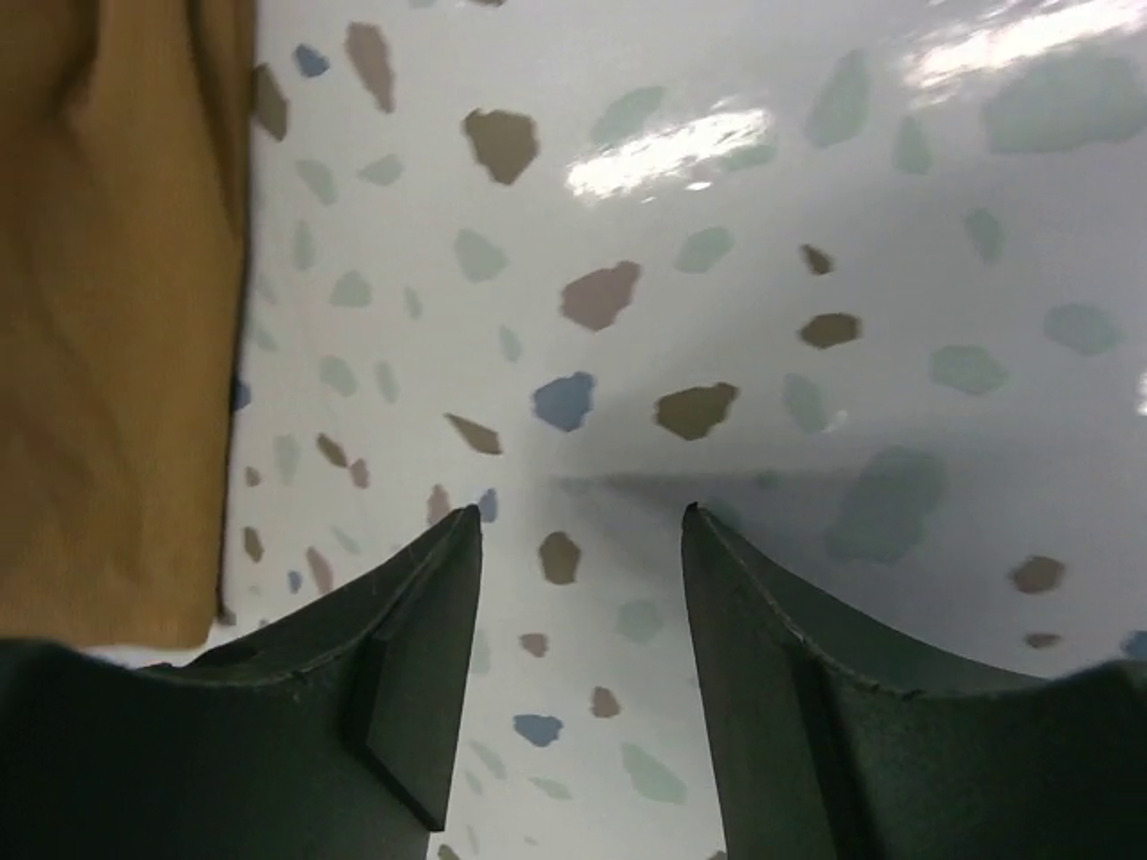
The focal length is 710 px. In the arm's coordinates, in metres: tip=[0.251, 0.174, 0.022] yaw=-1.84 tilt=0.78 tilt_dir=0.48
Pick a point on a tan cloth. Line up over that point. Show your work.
Tan cloth: pixel (126, 94)
Spot straight below the gripper: (618, 501)
Gap right in the image ≈ -0.137 m
Gap up in the image ≈ 0.092 m
Image right, in the arm's axes = (cos(yaw), sin(yaw)) = (cos(-1.84), sin(-1.84)) = (-0.266, -0.964)
Image up, in the arm's axes = (-sin(yaw), cos(yaw)) = (0.964, -0.266)
Move = gap right · image right + gap up · image up = -0.137 · (-0.266, -0.964) + 0.092 · (0.964, -0.266) = (0.125, 0.108) m
New position = tip + move = (0.251, 0.174) + (0.125, 0.108) = (0.376, 0.282) m
Length of the move = √(0.125² + 0.108²) = 0.165 m
Lined up to begin with (within 0.02 m)? 0.165 ≥ 0.02, so no
